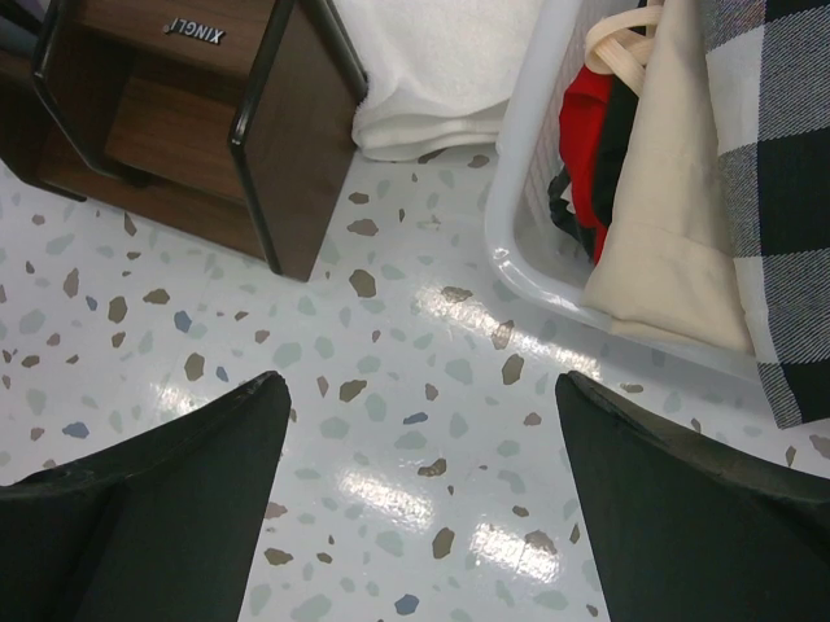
Prompt: How much farther forward along the gripper's axis is the white bin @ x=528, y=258 than the fingertips?
Response: 9 cm

Prompt: Estimate the left/right move needed to align the gripper with the white bin.
Response: right 5 cm

